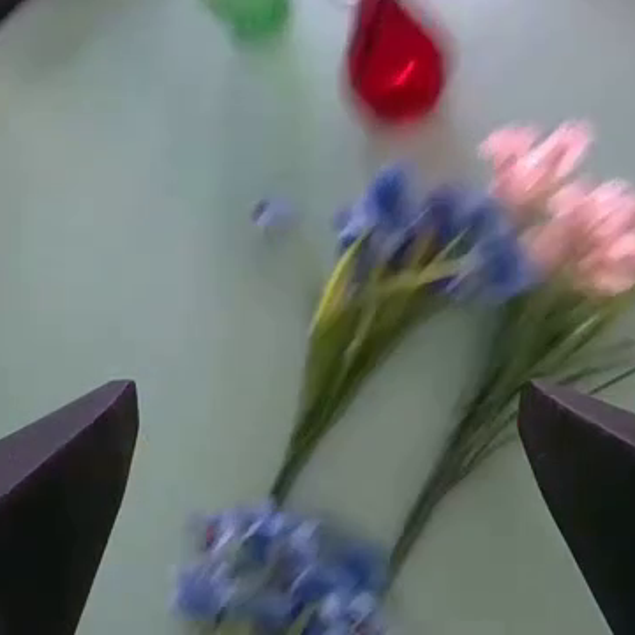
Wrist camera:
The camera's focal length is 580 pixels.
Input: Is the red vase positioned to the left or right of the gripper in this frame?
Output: Right
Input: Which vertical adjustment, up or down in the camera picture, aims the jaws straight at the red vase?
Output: Up
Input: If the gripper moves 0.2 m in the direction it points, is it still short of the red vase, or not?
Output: Yes
